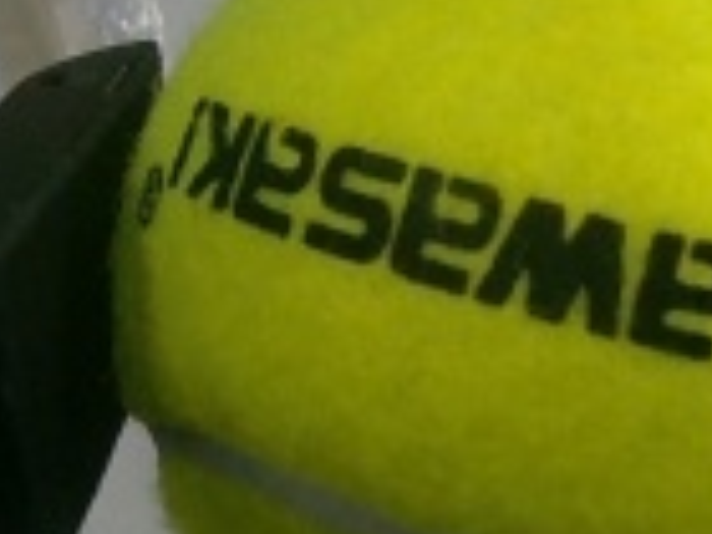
measured depth of the point at <83, 216> (mm): 86
3D dist the point at <475, 404> to the point at <445, 353> (mm): 4
distance camera to the point at <445, 353> (mm): 68
estimated depth of the point at <684, 38> (mm): 67
depth at the point at <297, 78> (mm): 74
the point at <704, 490> depth (mm): 65
the point at <475, 404> camera distance (mm): 68
camera depth of the point at <551, 63> (mm): 67
